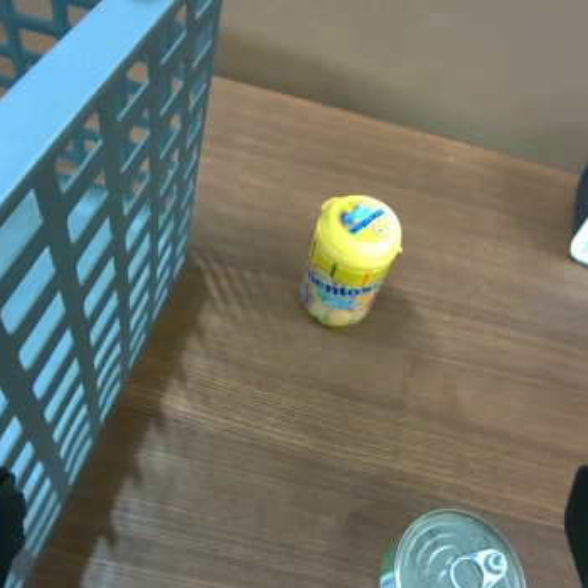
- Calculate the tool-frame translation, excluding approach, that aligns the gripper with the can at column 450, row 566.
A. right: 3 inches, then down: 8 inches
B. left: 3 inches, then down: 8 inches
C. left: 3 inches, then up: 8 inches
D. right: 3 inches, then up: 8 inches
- A
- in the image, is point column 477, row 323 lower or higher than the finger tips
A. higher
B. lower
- A
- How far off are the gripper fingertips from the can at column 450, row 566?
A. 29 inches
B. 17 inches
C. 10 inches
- C
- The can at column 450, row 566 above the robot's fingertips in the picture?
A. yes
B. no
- B
